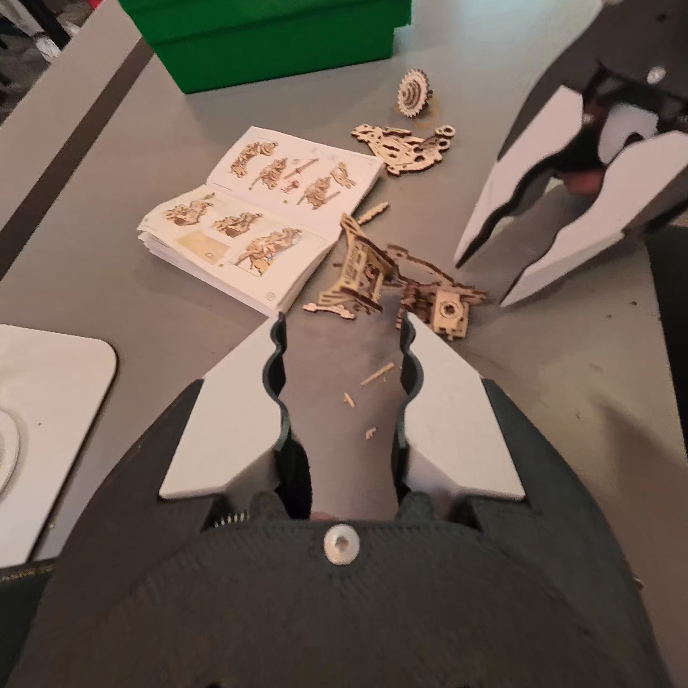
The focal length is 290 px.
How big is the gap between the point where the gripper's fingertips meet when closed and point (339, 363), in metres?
0.07

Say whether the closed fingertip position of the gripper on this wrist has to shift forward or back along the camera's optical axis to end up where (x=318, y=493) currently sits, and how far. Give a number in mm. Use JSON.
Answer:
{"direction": "forward", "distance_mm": 32}

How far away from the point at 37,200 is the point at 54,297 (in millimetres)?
157

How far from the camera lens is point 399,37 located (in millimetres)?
342

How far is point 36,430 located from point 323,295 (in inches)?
10.03

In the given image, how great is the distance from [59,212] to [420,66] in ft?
1.41

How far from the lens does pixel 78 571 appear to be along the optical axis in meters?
0.05

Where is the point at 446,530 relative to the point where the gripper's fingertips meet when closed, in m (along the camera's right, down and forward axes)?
(0.018, 0.048, -0.101)

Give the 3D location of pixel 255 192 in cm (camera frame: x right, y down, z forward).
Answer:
(-8.5, -14.6, 27.8)

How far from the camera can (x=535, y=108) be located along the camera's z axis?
0.16m

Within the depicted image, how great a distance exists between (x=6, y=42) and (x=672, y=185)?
13.297ft

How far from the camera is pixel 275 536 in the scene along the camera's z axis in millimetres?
50

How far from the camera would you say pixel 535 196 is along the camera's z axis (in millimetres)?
200

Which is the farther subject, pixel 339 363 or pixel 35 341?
pixel 35 341

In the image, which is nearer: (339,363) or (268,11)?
(339,363)

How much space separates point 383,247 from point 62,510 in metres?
0.31

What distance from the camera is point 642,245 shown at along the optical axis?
20.9 centimetres

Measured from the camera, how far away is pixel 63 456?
213mm

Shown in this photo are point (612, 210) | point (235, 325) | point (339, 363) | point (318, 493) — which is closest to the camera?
point (612, 210)

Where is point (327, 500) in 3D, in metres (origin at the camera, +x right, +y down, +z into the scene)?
(-0.010, 0.098, 0.181)

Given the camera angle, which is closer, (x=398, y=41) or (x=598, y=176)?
(x=598, y=176)

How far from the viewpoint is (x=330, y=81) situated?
33.2cm

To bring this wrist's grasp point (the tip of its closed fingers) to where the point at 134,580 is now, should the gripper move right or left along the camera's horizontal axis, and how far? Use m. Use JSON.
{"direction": "left", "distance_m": 0.035}

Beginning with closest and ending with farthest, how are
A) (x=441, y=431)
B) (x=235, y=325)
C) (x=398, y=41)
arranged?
1. (x=441, y=431)
2. (x=235, y=325)
3. (x=398, y=41)

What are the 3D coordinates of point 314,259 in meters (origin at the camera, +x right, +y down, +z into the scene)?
(-0.024, -0.069, 0.235)

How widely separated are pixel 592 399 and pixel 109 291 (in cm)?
39.3

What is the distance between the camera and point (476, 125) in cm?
27.5
